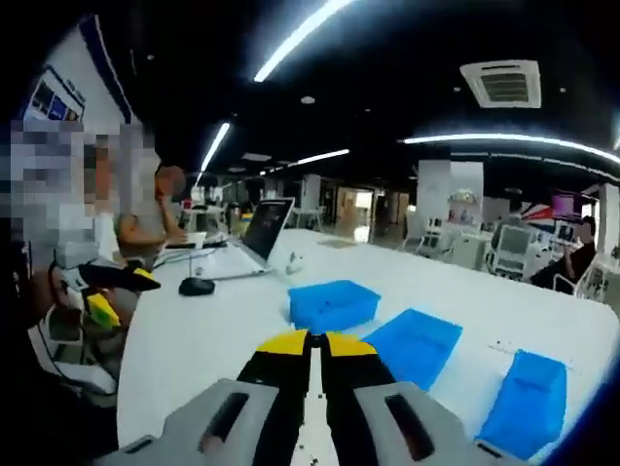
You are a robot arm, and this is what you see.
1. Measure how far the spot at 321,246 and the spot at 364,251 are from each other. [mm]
242mm
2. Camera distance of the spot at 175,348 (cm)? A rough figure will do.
25cm
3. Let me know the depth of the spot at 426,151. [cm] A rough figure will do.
397cm
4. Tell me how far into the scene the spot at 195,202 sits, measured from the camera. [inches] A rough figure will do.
193in
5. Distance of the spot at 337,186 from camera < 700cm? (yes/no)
yes
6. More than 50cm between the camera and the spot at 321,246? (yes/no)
yes
